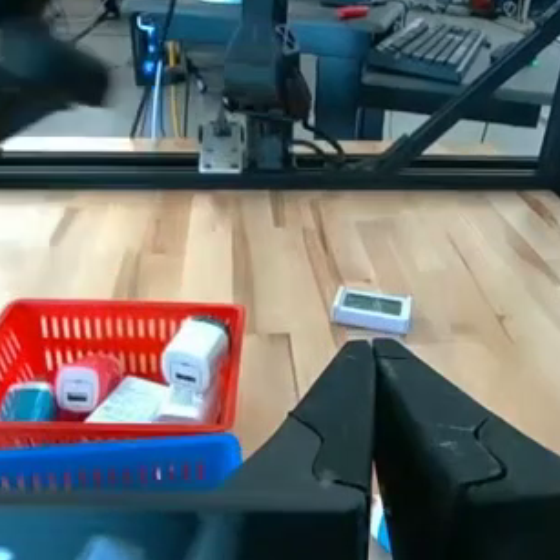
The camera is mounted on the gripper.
the white charger block at <196, 351>/the blue bin farther from lens = white charger block
direct distance the blue bin at <155, 464>–the white charger block at <196, 351> (cm) = 6.6
grip width for the white charger block at <196, 351> (cm) = 3.1
